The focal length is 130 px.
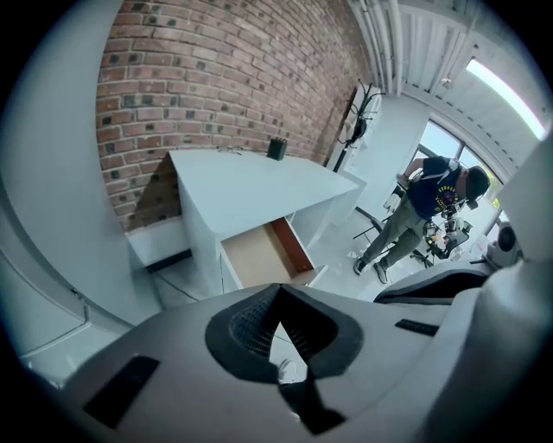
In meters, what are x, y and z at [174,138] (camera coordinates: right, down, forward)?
(-0.473, -0.368, 0.450)

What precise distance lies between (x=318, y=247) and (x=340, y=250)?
1.022ft

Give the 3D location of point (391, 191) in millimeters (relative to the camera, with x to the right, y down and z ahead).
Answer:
(2332, -560, 2151)

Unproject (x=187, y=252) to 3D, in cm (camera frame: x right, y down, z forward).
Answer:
(-65.8, 24.3, 82.9)

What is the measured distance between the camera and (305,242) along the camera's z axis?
1157 millimetres

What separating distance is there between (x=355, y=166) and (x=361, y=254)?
190.3 cm

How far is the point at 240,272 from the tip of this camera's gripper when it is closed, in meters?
0.368

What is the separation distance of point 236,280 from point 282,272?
25.4cm

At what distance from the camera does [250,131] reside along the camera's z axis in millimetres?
710

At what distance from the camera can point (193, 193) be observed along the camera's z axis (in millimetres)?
265

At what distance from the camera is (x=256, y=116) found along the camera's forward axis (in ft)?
2.204

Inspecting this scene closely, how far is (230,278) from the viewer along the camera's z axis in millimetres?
333

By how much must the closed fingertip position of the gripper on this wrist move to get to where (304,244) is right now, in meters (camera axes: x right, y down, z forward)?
(0.234, 0.180, 1.057)

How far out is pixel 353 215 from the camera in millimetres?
2422

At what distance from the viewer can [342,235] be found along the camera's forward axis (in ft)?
5.557

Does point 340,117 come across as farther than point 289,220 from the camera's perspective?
Yes

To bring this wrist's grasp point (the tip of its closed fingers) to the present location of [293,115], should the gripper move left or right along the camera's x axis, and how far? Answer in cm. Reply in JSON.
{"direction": "right", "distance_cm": 11.1}

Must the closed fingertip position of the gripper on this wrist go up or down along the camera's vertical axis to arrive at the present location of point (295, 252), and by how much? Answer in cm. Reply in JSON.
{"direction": "down", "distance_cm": 8.7}

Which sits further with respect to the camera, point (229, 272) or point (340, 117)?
point (340, 117)

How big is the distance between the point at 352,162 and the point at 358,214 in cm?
132.7

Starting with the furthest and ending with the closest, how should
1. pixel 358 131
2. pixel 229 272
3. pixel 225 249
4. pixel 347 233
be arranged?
pixel 347 233
pixel 358 131
pixel 225 249
pixel 229 272

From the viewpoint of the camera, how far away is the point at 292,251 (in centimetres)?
54.8

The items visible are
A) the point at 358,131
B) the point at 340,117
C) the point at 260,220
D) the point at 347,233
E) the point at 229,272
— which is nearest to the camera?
the point at 260,220

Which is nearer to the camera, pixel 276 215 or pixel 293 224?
pixel 276 215

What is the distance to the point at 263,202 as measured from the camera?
321 millimetres

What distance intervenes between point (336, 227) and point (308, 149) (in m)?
1.151

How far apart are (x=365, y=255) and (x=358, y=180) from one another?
0.918 metres
